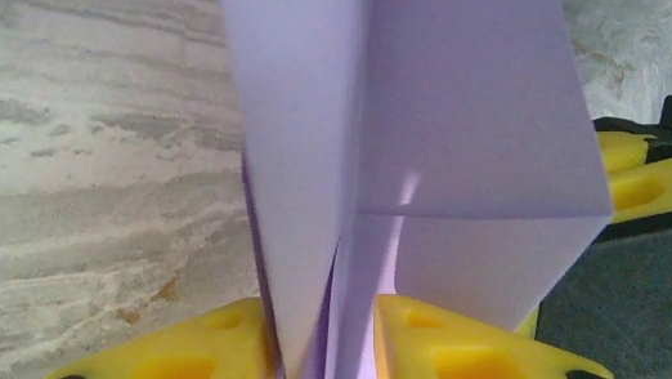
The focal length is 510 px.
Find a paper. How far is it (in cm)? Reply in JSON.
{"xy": [420, 134], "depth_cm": 9.7}
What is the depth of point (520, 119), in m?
0.091
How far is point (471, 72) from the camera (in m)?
0.093
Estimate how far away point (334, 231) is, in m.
0.100
